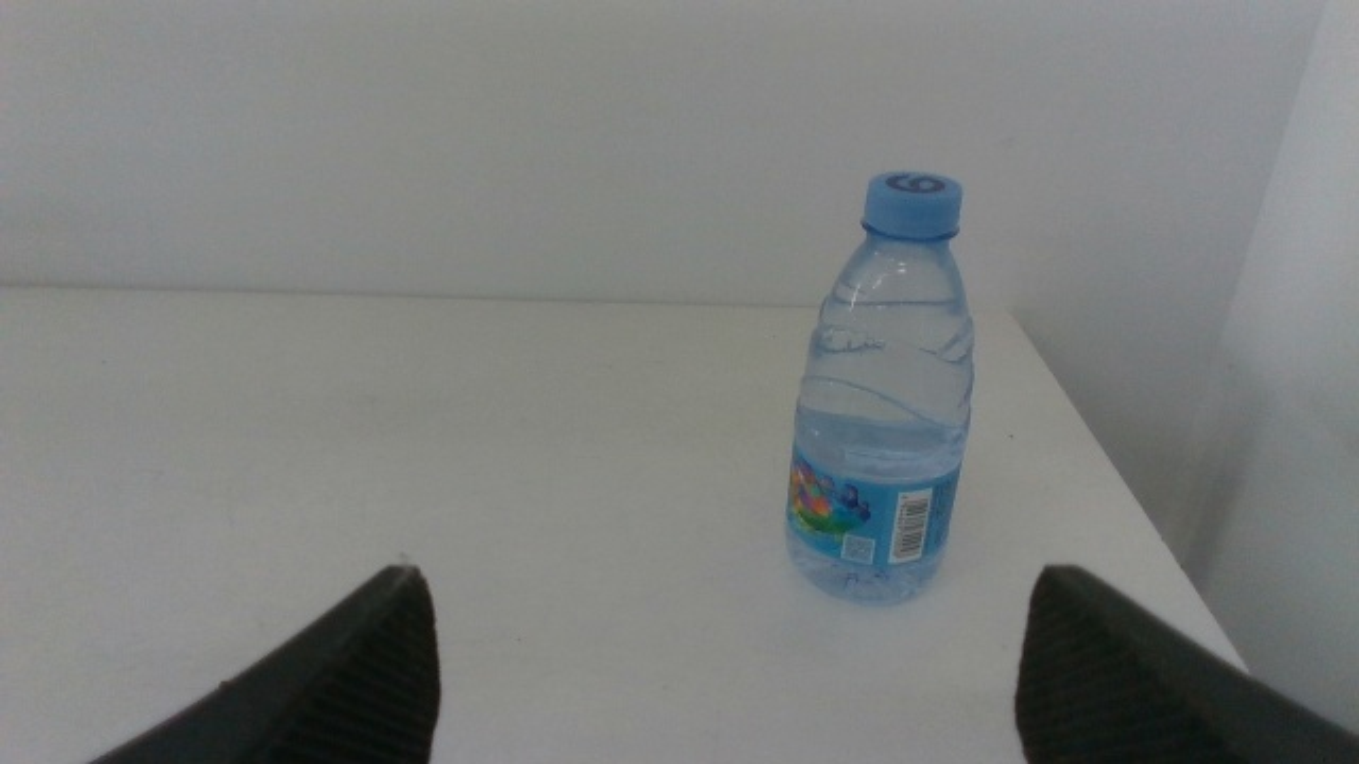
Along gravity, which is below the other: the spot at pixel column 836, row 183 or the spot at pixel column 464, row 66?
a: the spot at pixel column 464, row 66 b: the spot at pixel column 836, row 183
b
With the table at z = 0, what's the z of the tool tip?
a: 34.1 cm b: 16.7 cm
b
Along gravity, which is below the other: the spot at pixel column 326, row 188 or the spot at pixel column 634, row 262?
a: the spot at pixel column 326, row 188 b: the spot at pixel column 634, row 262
b
